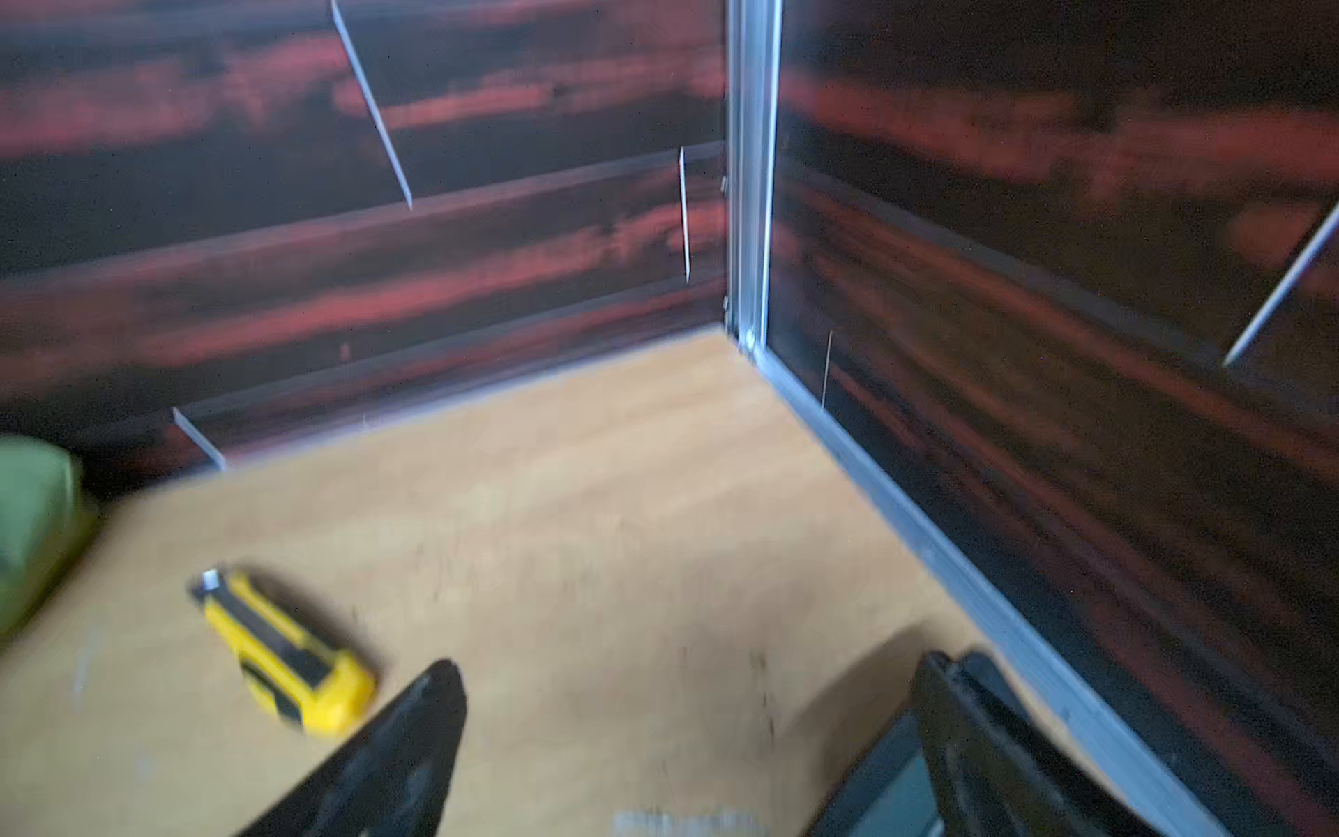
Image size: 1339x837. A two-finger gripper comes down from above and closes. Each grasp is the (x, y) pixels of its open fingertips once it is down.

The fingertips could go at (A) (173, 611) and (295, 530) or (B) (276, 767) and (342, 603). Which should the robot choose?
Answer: B

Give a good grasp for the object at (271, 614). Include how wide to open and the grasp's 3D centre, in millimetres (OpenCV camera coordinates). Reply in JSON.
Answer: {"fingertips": [[227, 693], [326, 603]], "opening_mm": 54, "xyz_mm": [-230, 123, 266]}

